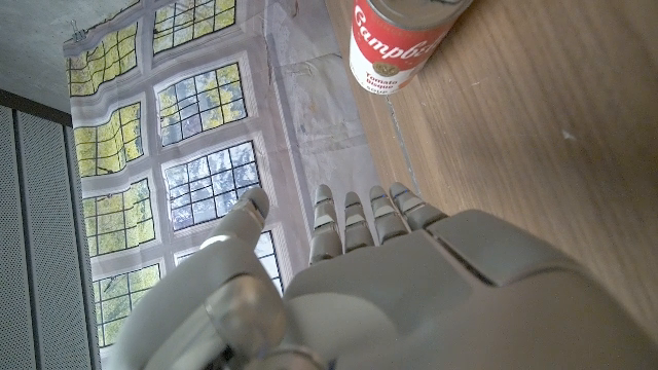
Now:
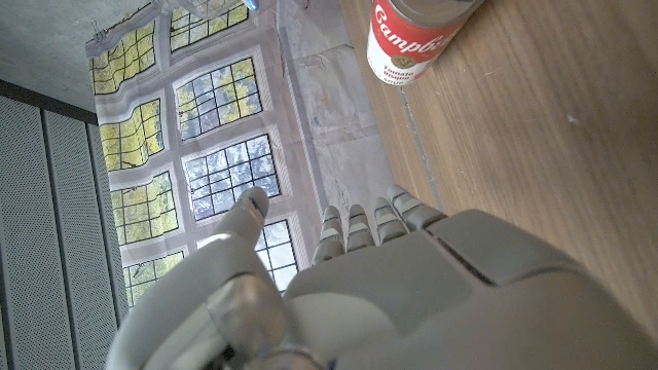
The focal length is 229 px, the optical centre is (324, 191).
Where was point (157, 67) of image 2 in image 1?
[139, 69]
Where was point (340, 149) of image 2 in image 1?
[327, 158]
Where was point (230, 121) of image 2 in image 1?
[213, 127]
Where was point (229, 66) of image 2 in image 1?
[214, 70]
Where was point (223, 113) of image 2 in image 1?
[206, 118]
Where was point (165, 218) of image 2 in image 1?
[141, 228]
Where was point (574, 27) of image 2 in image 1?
[570, 32]
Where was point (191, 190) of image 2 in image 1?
[171, 199]
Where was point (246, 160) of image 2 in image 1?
[229, 168]
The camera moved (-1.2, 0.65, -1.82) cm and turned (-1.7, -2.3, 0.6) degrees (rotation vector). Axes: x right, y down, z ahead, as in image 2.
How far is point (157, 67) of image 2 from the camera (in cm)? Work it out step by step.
Same point in image 1: (139, 69)
Lens distortion: small, but non-square pixels can throw off triangulation
Estimated depth: about 75.9 cm
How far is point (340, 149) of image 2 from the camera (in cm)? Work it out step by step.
Same point in image 1: (327, 158)
Lens distortion: small
Corrected for the turn = (327, 158) rotated by (1.7, 2.3, -0.6) degrees = (336, 151)
Disparity in x = 336 - 340 = -4 px, too small to triangulate
Estimated depth: about 62.3 cm
